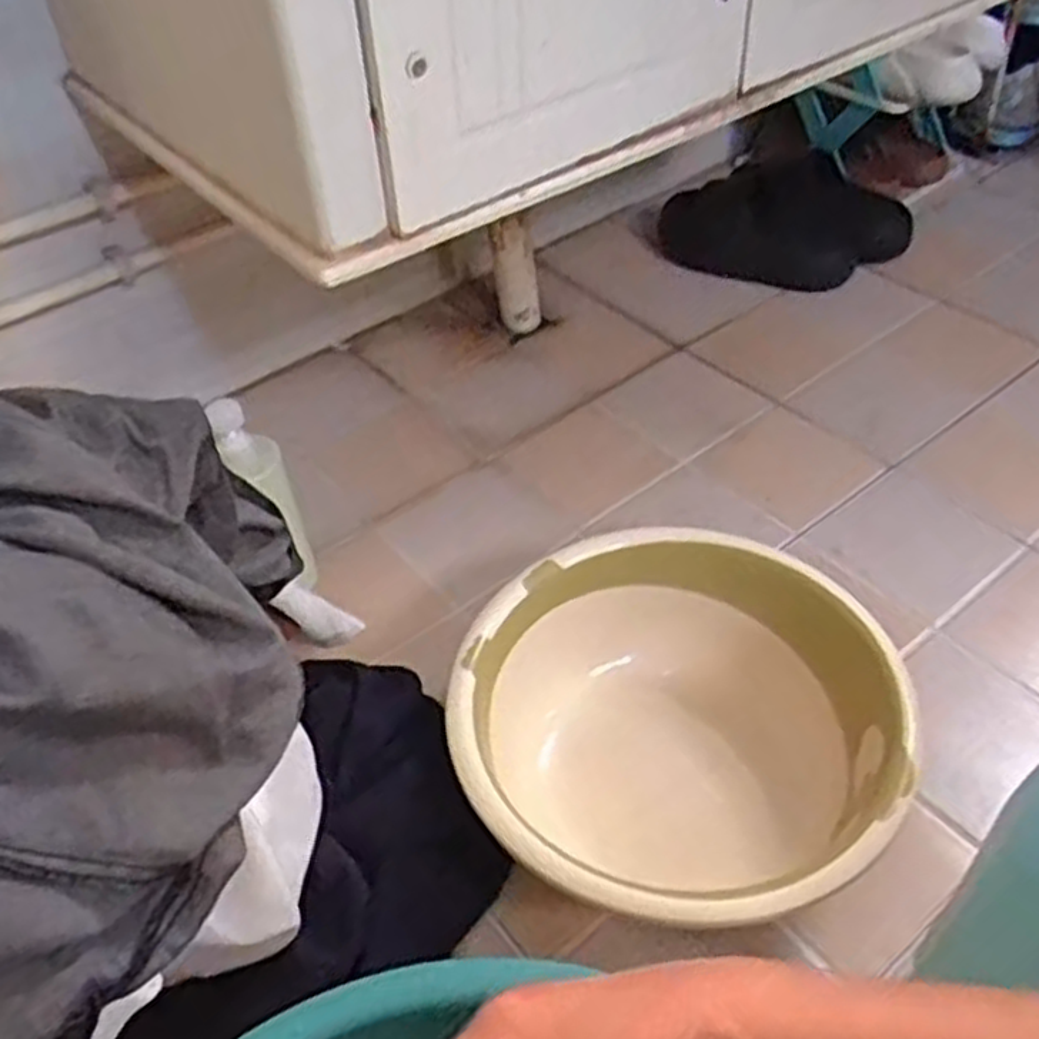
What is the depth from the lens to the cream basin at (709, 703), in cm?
71.5
